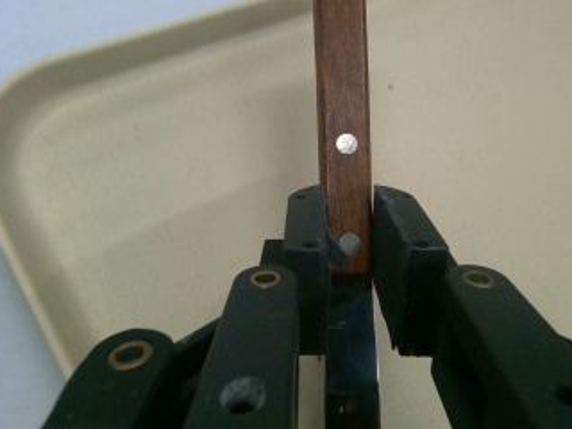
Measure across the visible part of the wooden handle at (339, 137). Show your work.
Physical size ≈ 1.3 cm
Endpoints: (318, 138), (368, 136)
Size in pixels = √((368 - 318)² + (138 - 136)²) = 50 px
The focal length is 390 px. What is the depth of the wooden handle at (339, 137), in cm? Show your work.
Depth = focal length × physical size / size in pixels = 390 × 1.3 / 50 = 10.1 cm
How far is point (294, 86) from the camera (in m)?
0.153
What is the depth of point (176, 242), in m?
0.122
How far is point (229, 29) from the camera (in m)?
0.149
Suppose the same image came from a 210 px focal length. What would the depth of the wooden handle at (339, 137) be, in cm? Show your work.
Depth = focal length × physical size / size in pixels = 210 × 1.3 / 50 = 5.5 cm
